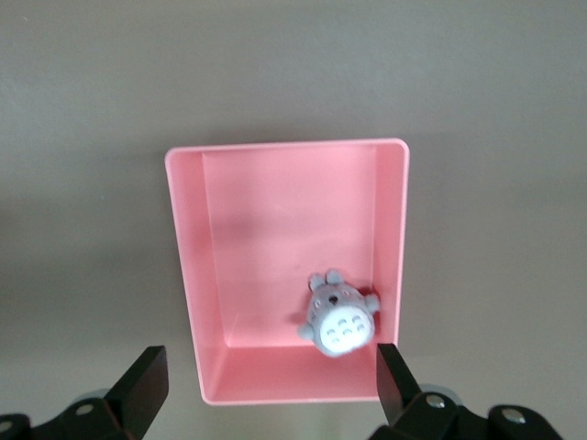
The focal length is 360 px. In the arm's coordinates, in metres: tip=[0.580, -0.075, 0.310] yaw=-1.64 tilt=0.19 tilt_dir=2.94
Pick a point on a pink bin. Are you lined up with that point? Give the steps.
Pink bin: pixel (270, 214)
Where the gripper would land: (290, 196)
Gap right in the image ≈ -0.027 m
Gap up in the image ≈ -0.025 m
Image right, in the arm's axes = (cos(yaw), sin(yaw)) = (cos(-1.64), sin(-1.64)) = (-0.069, -0.998)
Image up, in the arm's axes = (-sin(yaw), cos(yaw)) = (0.998, -0.069)
Move = gap right · image right + gap up · image up = -0.027 · (-0.069, -0.998) + (-0.025) · (0.998, -0.069) = (-0.023, 0.029) m
Target = tip + move = (0.580, -0.075) + (-0.023, 0.029) = (0.557, -0.046) m
Distance to move = √((-0.023)² + 0.029²) = 0.037 m
Lined up (within 0.02 m)? 0.037 ≥ 0.02, so no
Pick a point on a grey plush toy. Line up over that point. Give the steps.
Grey plush toy: pixel (339, 325)
Where the gripper would land: (290, 196)
Gap right in the image ≈ 0.061 m
Gap up in the image ≈ -0.152 m
Image right, in the arm's axes = (cos(yaw), sin(yaw)) = (cos(-1.64), sin(-1.64)) = (-0.069, -0.998)
Image up, in the arm's axes = (-sin(yaw), cos(yaw)) = (0.998, -0.069)
Move = gap right · image right + gap up · image up = 0.061 · (-0.069, -0.998) + (-0.152) · (0.998, -0.069) = (-0.156, -0.050) m
Target = tip + move = (0.580, -0.075) + (-0.156, -0.050) = (0.424, -0.125) m
Distance to move = √((-0.156)² + (-0.050)²) = 0.164 m
Lined up to begin with (within 0.02 m)? 0.164 ≥ 0.02, so no
